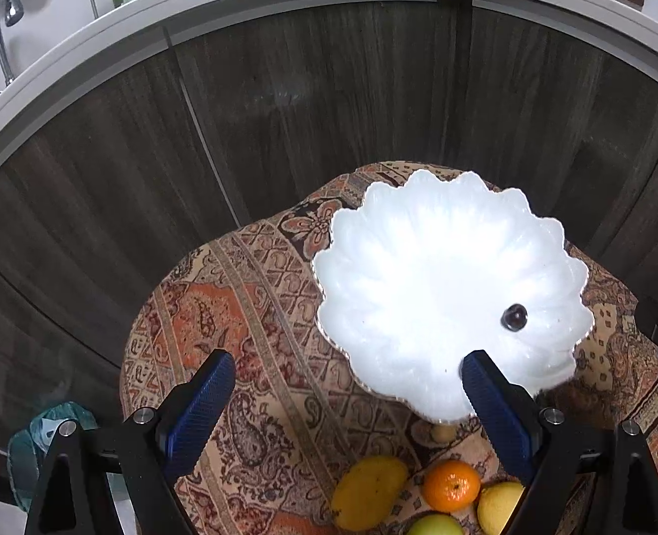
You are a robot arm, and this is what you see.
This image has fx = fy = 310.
Depth estimate for the surface at (333, 400), please.
Options: 20.8 inches | 10.7 inches
10.7 inches
Need to know if the surface at (305, 166) is further from the camera than the surface at (335, 273).
Options: Yes | No
Yes
What's the camera's distance to the surface at (409, 315)?
Options: 12.1 inches | 23.0 inches
12.1 inches
ok so the surface at (276, 31) and the surface at (215, 121), which one is further away from the camera in this shot
Options: the surface at (276, 31) | the surface at (215, 121)
the surface at (215, 121)
Find the distance between the surface at (425, 210) and the camera.
Options: 29.4 inches | 13.9 inches | 20.2 inches
13.9 inches
